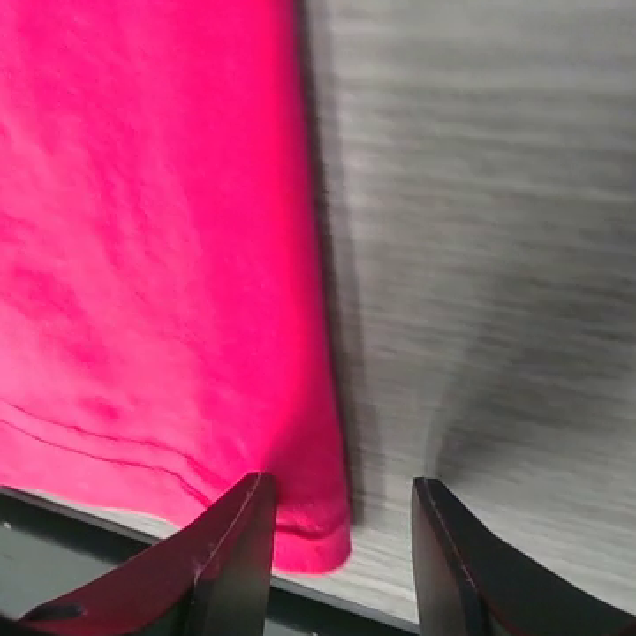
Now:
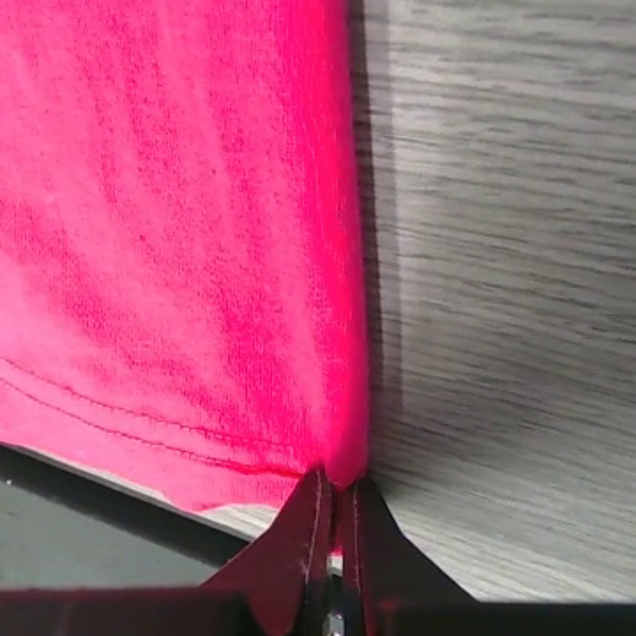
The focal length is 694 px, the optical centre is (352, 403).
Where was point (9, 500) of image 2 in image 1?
[6, 544]
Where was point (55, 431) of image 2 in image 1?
[56, 473]
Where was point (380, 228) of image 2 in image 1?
[337, 289]
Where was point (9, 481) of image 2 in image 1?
[8, 524]
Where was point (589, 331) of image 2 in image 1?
[506, 368]
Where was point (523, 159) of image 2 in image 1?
[445, 234]
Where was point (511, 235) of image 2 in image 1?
[440, 293]
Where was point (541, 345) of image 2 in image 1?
[470, 381]
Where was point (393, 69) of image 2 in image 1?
[341, 167]
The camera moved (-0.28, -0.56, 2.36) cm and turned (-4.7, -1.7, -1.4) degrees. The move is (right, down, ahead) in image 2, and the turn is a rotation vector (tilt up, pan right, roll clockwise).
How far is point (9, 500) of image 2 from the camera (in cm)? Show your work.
Same point in image 1: (6, 544)
Lens distortion: small
Without the rotation = (6, 544) rotated by (4.7, 1.7, 1.4) degrees = (33, 476)
Disparity in x = 33 - 9 = 24 px
Pixels from centre = 33 - 352 = -319 px
Depth = (focal length · move right - pixels from centre · move ahead) / disparity = (694 · (-0.28) - (-319) · 2.36) / 24 = (-194.32 - (-752.84)) / 24 = 558.52 / 24 = 23.3 cm
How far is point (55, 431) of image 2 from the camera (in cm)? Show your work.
Same point in image 1: (56, 473)
Lens distortion: small
Without the rotation = (56, 473) rotated by (4.7, 1.7, 1.4) degrees = (80, 408)
Disparity in x = 80 - 55 = 25 px
Pixels from centre = 80 - 352 = -272 px
Depth = (focal length · move right - pixels from centre · move ahead) / disparity = (694 · (-0.28) - (-272) · 2.36) / 25 = (-194.32 - (-641.92)) / 25 = 447.6 / 25 = 17.9 cm
